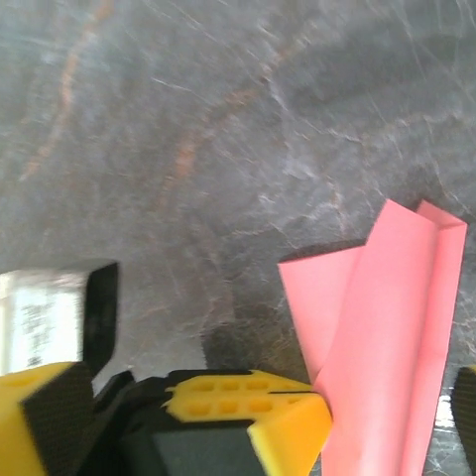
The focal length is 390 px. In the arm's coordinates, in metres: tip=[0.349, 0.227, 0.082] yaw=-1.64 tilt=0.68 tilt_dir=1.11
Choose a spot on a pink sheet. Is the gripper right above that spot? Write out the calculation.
Pink sheet: at (371, 304)
Spot straight below the gripper: (370, 305)
Error right in the picture ≈ 0.000 m
Error up in the picture ≈ 0.000 m
Picture right, in the arm's axes = (cos(yaw), sin(yaw)) = (cos(-1.64), sin(-1.64)) = (-0.069, -0.998)
Picture up, in the arm's axes = (-sin(yaw), cos(yaw)) = (0.998, -0.069)
Move = error right × picture right + error up × picture up = 0.000 × (-0.069, -0.998) + 0.000 × (0.998, -0.069) = (0.000, 0.000) m
New position = tip + move = (0.349, 0.227) + (0.000, 0.000) = (0.349, 0.227) m
Distance to move = √(0.000² + 0.000²) = 0.000 m
Lined up (within 0.02 m)? 0.000 < 0.02, so yes
